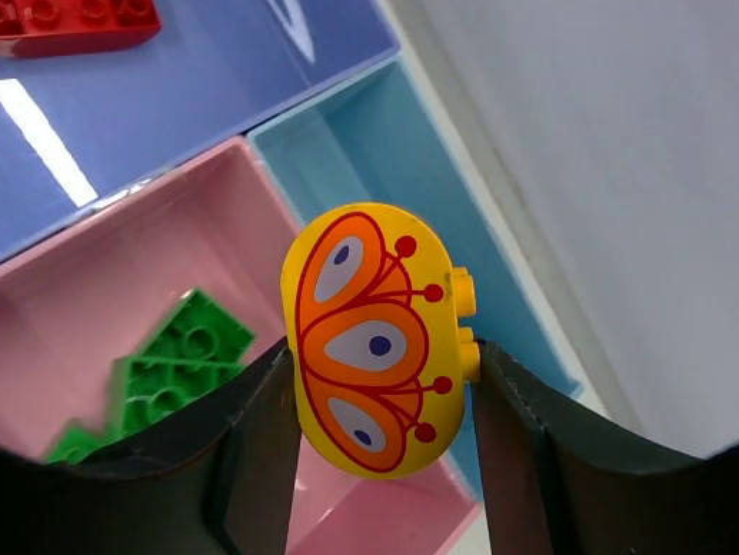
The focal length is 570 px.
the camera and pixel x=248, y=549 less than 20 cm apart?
Yes.
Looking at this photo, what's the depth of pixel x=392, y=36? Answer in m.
Maybe 0.213 m.
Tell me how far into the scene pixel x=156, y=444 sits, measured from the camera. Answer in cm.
Maybe 8.0 cm.
